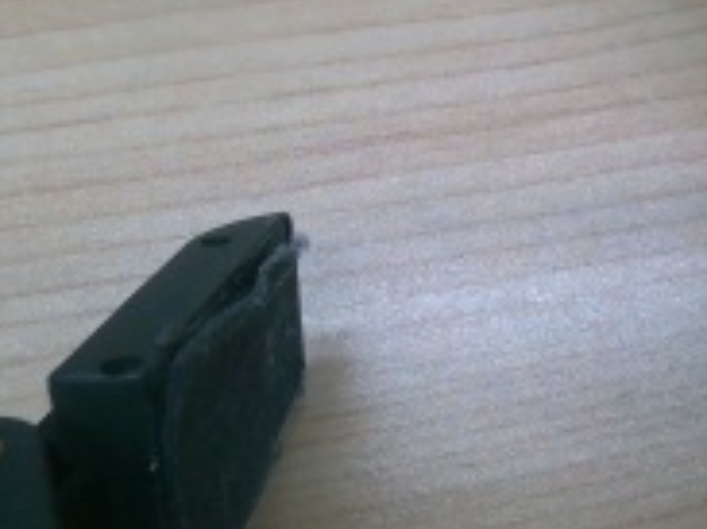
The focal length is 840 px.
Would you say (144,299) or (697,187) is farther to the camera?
(697,187)

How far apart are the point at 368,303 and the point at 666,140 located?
0.051 meters

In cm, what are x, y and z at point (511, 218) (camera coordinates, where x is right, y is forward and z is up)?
(2.3, 12.0, 0.7)

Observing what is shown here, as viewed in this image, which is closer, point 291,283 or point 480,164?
point 291,283

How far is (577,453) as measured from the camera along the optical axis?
0.345 feet

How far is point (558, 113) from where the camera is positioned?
127 millimetres

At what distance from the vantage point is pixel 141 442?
0.225ft

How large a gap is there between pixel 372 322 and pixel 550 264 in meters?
0.026

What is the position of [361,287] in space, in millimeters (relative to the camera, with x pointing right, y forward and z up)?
(2, 119, -3)

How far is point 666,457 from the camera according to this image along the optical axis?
0.103m

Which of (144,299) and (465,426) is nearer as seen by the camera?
(144,299)

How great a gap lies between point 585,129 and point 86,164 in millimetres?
75

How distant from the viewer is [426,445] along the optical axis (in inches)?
4.28

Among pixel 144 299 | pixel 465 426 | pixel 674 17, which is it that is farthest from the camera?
pixel 674 17

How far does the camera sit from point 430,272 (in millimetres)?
119

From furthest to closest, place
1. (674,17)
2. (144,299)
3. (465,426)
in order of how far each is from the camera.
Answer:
(674,17)
(465,426)
(144,299)

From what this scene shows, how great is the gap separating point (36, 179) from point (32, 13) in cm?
3.3

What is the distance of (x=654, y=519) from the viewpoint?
100mm

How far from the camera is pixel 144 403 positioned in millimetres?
68

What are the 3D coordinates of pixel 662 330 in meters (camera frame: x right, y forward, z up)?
(0.042, 0.110, -0.009)

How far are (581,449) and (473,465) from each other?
1.4 centimetres

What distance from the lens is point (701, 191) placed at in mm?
117

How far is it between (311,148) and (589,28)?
5.0 centimetres
